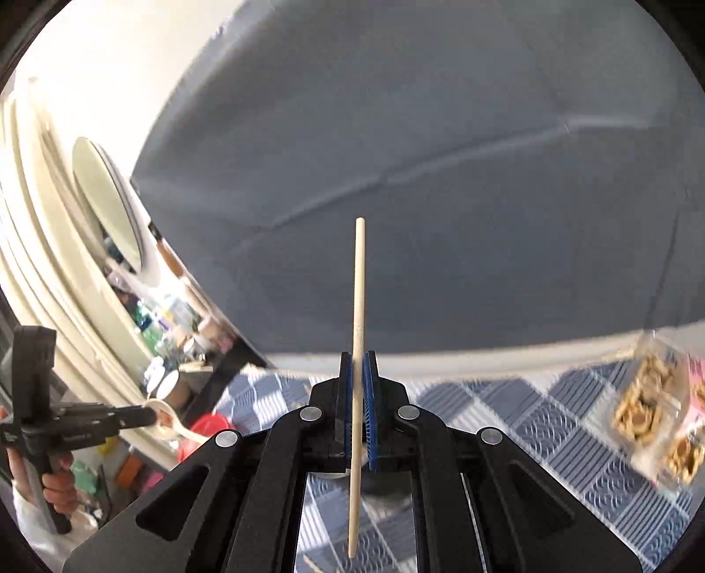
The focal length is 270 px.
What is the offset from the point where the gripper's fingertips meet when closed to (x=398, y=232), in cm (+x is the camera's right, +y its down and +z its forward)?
(5.5, -10.9, 18.5)

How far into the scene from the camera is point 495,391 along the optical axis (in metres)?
0.341

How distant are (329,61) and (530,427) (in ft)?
1.626

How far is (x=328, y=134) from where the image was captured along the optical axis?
263mm

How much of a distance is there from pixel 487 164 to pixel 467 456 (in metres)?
0.252

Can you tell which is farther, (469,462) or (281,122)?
(281,122)

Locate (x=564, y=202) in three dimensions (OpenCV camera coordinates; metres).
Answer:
(0.216, -0.092, 0.202)

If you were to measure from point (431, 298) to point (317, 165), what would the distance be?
0.230 metres

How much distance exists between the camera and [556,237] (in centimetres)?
23.1

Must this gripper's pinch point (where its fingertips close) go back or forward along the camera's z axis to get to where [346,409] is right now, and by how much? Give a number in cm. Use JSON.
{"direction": "back", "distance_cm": 4.3}

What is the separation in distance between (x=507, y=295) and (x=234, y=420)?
61.6cm

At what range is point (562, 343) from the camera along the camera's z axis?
31.8 centimetres

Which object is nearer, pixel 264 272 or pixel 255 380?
pixel 264 272

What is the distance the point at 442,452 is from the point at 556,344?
0.395m

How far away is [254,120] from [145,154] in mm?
333

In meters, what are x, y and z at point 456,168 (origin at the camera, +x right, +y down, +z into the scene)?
(0.104, -0.124, 0.236)

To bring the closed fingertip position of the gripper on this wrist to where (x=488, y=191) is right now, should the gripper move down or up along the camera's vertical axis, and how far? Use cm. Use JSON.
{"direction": "up", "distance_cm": 13.9}

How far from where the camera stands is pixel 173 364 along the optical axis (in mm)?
804

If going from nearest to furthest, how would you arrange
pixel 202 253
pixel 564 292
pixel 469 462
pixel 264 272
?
pixel 469 462
pixel 564 292
pixel 264 272
pixel 202 253

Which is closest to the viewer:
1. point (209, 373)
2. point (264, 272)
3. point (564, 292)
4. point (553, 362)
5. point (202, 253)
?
point (564, 292)

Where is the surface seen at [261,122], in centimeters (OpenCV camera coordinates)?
(-11.3, -21.3, 27.8)

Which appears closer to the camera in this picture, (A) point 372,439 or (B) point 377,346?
(A) point 372,439

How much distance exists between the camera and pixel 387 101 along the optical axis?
21.7 centimetres

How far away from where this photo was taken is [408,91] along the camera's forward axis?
20.2cm

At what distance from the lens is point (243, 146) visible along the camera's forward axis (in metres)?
0.311

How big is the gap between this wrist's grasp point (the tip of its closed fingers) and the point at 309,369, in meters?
0.544

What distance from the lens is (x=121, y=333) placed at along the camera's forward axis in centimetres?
87.5
